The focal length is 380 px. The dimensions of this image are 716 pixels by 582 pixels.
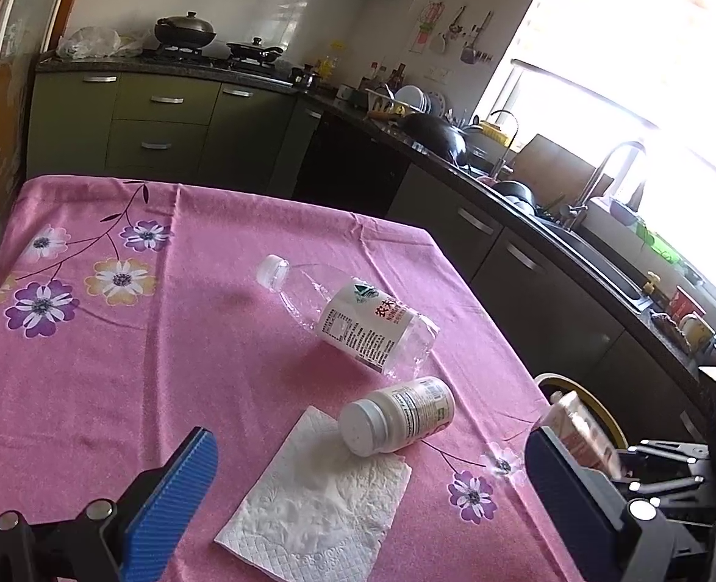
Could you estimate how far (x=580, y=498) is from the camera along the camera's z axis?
0.07m

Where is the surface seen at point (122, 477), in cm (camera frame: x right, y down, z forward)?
(-14.2, 10.6, 17.0)

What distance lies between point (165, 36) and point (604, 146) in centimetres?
197.3

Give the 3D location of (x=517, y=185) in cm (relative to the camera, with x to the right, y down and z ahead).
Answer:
(52.4, -36.2, 113.9)

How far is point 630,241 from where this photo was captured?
3.549 feet

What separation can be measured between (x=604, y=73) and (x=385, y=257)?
1.44 m

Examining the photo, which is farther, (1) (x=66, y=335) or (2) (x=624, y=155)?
(2) (x=624, y=155)

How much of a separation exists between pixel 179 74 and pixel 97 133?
42.6 centimetres

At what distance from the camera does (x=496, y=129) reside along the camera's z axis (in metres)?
1.46

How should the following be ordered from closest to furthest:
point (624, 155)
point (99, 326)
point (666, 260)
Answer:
point (99, 326) → point (666, 260) → point (624, 155)

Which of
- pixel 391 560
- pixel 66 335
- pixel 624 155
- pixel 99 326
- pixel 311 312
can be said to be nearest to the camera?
pixel 391 560

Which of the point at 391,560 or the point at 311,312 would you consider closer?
the point at 391,560

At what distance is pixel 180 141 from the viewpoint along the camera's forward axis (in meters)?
1.49

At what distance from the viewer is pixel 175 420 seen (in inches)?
8.62

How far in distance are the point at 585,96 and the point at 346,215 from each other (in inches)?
54.58

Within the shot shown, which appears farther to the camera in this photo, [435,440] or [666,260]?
[666,260]

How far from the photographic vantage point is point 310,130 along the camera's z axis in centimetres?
158.4

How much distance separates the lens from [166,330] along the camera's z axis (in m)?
0.28

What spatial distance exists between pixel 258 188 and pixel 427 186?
3.550 ft

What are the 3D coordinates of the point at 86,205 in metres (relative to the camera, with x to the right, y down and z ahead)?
(-0.331, -0.113, 0.363)

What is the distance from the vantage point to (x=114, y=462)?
0.575 ft

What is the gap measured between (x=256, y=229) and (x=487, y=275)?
0.69 meters

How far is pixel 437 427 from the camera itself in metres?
0.27
